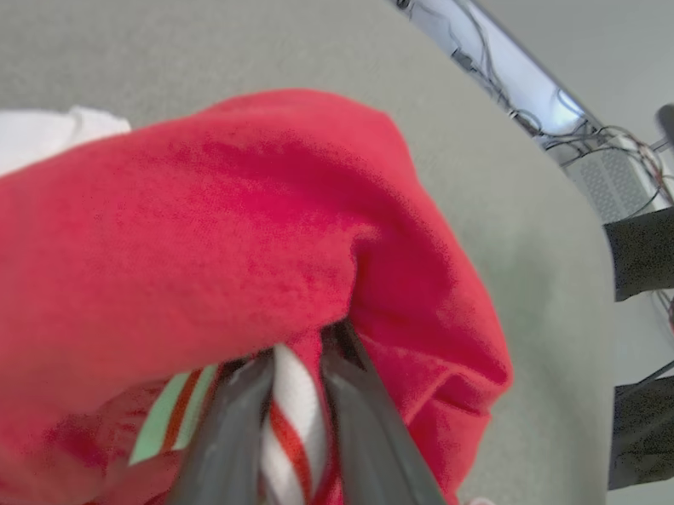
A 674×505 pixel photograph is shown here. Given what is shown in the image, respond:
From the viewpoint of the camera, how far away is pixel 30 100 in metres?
0.196

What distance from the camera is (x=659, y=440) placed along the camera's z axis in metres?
0.670

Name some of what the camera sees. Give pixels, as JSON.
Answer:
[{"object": "garment", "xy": [122, 274]}]

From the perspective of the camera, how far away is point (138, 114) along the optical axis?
224mm

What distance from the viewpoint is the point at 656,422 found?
67.5 cm

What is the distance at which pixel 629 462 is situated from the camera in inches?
27.39

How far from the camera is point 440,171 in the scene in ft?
1.170

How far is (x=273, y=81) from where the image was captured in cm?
29.6
